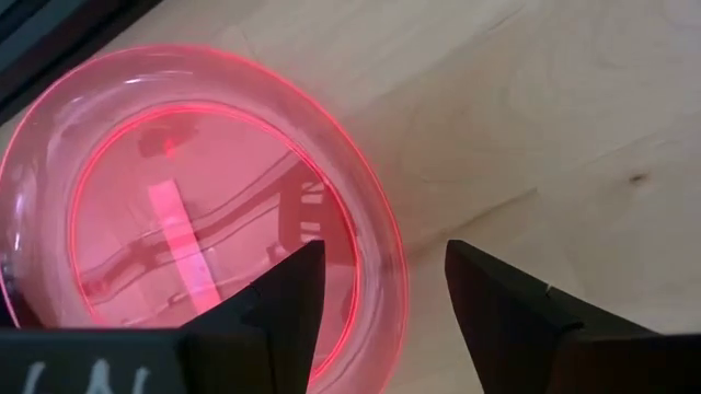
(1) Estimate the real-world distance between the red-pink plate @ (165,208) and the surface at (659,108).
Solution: About 16.2cm apart.
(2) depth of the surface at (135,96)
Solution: It's about 12.4cm away.
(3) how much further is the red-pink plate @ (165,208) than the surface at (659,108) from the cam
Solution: Approximately 3.2cm.
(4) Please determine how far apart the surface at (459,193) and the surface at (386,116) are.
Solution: I get 3.4cm.
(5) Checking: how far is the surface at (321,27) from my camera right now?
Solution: Close to 11.1cm.
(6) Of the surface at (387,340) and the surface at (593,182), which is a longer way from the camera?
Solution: My answer is the surface at (387,340).
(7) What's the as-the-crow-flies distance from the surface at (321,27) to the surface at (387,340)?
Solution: Straight line: 10.8cm.
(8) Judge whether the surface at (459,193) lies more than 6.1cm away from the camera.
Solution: yes
